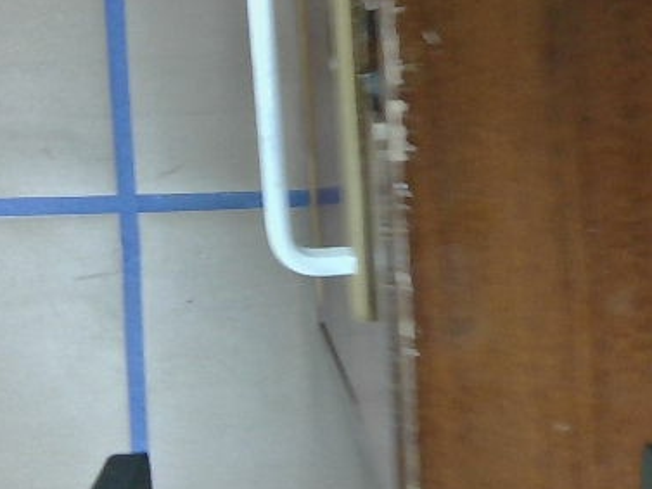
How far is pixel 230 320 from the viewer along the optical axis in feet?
1.450

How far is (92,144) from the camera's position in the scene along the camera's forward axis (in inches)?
15.75

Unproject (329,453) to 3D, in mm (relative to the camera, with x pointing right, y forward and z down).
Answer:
(2, 478, 121)

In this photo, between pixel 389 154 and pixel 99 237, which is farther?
pixel 99 237

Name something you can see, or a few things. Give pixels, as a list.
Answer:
- white handle (272, 40)

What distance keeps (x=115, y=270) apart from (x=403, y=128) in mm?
237

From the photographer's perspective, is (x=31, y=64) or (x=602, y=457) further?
(x=31, y=64)

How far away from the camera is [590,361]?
0.258 metres

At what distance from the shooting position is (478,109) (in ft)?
0.763

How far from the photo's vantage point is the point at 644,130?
24.1cm

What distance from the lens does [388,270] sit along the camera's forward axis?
24.6 cm

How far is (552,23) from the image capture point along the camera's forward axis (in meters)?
0.229

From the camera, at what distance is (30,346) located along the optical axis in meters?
0.424

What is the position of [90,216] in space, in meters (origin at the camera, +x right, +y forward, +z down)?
(-0.120, 0.411, -0.014)

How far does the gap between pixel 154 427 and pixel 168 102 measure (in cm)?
18.0

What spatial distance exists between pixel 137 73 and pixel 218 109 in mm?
44

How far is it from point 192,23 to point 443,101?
202mm

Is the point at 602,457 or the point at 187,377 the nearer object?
the point at 602,457
